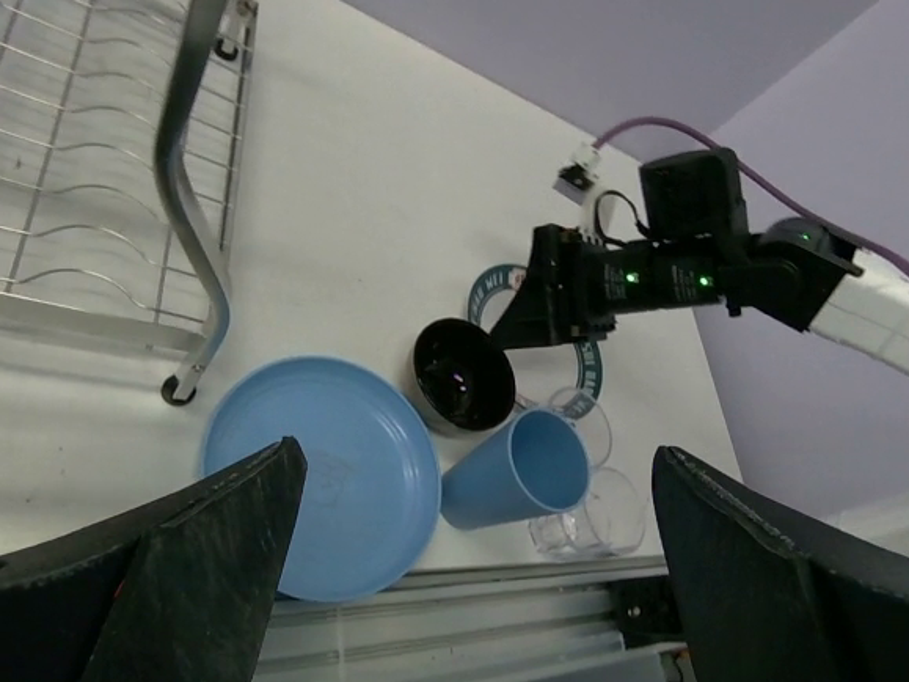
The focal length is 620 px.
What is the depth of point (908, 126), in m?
0.83
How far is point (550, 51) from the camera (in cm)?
88.6
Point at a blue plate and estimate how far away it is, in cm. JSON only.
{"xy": [371, 491], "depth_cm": 52.4}
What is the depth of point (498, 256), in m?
0.76
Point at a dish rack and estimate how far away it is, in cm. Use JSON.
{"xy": [123, 93], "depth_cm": 53.3}
